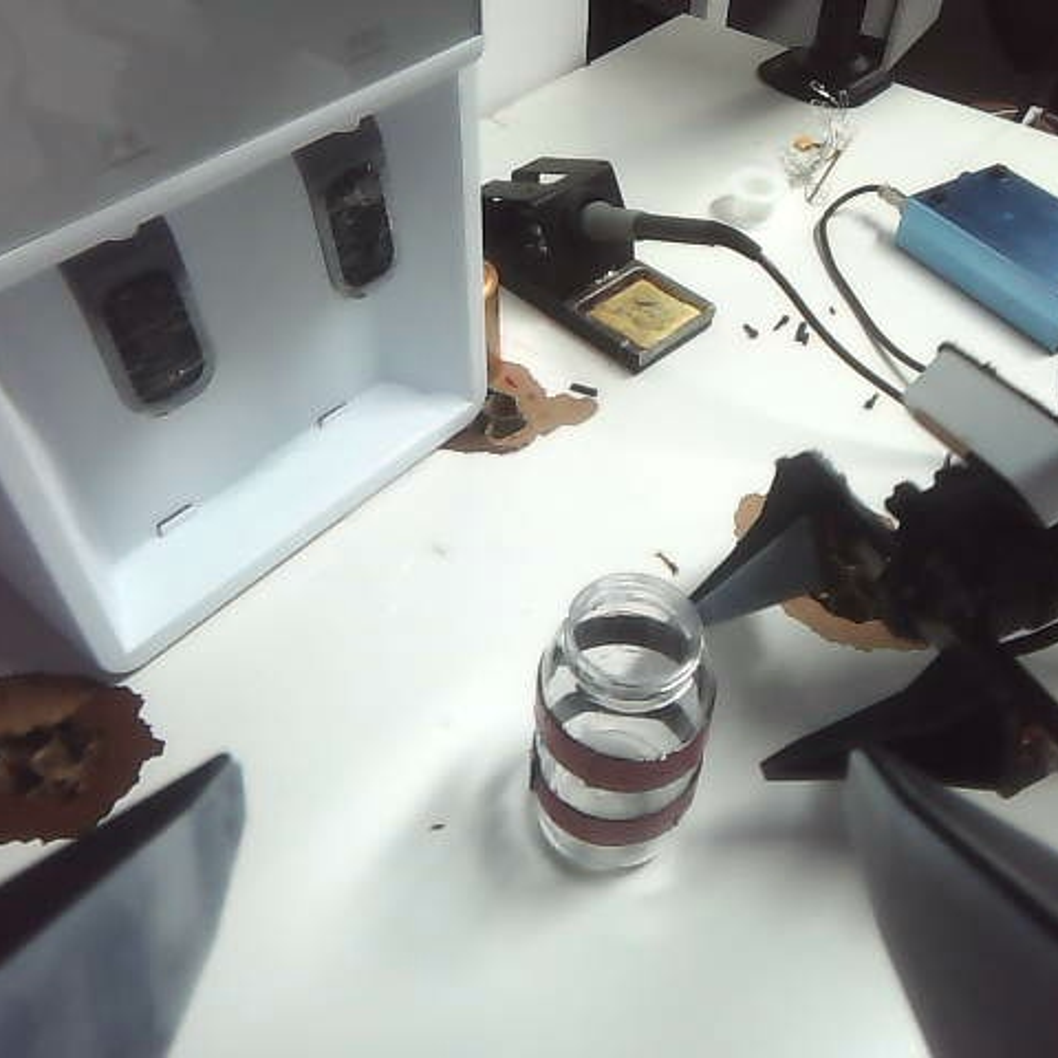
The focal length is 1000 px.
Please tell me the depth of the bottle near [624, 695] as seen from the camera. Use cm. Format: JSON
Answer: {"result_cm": 31.2}
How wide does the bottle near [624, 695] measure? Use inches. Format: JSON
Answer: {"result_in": 2.2}
